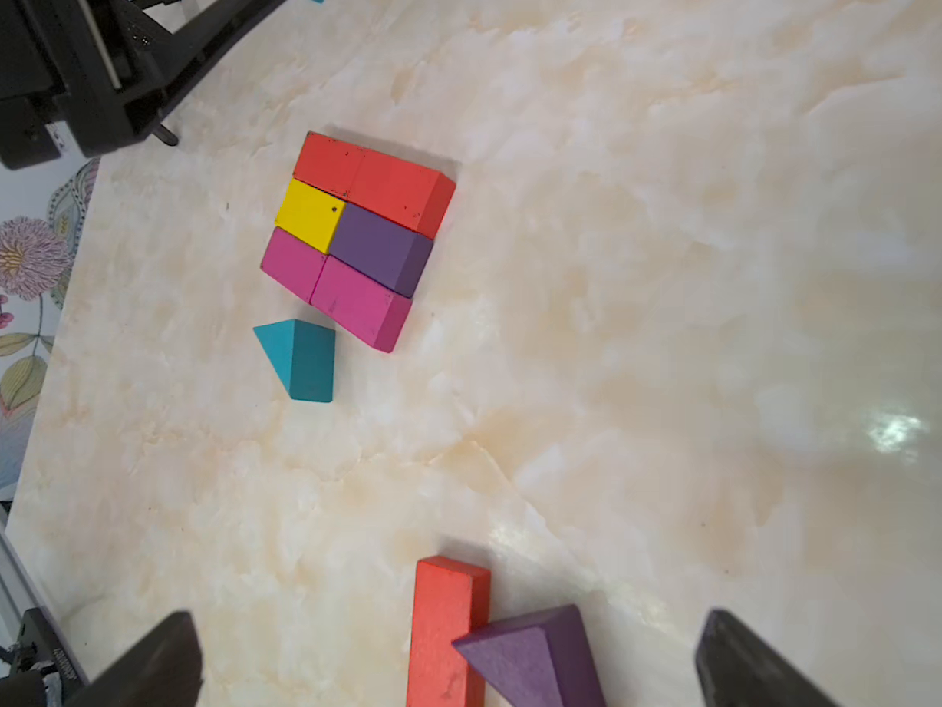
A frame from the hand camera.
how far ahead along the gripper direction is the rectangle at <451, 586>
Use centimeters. 8.8cm
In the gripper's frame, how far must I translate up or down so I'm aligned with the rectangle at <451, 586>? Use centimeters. Down: 8.6cm
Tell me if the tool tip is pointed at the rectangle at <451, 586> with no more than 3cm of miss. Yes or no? No
